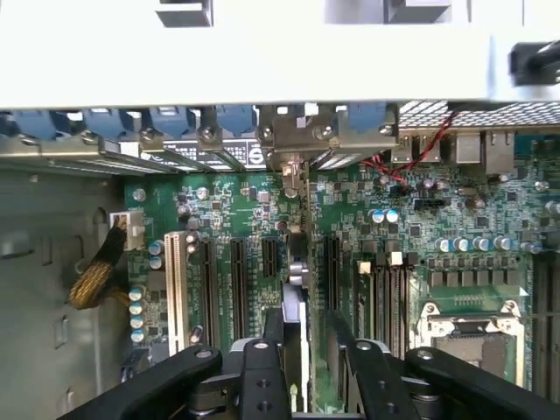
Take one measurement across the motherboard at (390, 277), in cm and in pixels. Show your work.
Real span: about 27.4 cm
Opposite edges: (130, 306), (534, 262)
Apparent span = sqrt((534 - 130)^2 + (306 - 262)^2) = 406 px
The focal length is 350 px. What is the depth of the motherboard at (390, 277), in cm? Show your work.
Distance from the camera = focal length * real span / apparent span = 350 * 27.4 / 406 = 23.6 cm
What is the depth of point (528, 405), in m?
0.075
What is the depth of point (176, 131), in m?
0.110
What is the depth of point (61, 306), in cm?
17.1
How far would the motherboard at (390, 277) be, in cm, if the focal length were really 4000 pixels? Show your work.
Distance from the camera = focal length * real span / apparent span = 4000 * 27.4 / 406 = 270.0 cm
